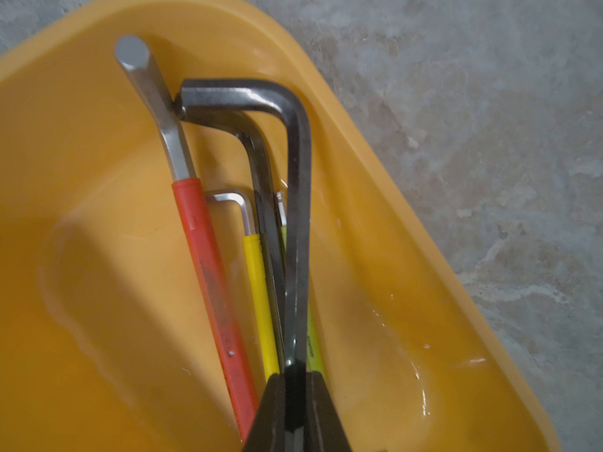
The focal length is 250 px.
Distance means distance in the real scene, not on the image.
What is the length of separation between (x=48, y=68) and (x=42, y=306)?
0.351ft

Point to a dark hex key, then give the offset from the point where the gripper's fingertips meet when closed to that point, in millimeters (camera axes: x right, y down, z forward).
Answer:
(298, 203), offset (0, -62, 3)

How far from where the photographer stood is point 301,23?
0.167 meters

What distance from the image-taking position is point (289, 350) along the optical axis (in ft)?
0.314

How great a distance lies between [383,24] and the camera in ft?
0.574

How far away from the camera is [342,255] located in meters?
0.151

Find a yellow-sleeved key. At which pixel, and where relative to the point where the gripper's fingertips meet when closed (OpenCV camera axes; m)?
(261, 301), offset (-0.021, -0.015, 0.047)

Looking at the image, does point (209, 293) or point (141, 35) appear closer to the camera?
point (141, 35)

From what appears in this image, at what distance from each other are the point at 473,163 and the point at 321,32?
0.426 ft

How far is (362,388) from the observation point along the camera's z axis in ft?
0.496

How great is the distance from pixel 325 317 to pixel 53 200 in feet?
0.501

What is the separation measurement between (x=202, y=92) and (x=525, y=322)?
0.776 feet

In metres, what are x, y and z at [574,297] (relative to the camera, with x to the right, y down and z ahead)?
(0.195, 0.048, 0.185)

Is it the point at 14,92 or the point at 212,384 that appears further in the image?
the point at 212,384

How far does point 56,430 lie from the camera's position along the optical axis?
0.338ft

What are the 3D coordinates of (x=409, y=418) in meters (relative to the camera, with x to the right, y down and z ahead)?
(0.066, 0.111, 0.154)

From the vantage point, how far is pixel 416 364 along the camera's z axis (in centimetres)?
15.5

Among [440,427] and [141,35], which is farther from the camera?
[440,427]

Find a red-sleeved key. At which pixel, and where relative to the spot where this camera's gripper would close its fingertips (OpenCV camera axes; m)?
[212, 281], offset (-0.045, -0.027, 0.037)

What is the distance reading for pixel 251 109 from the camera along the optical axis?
0.102 metres

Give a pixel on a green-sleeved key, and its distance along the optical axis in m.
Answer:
[315, 344], 0.147 m
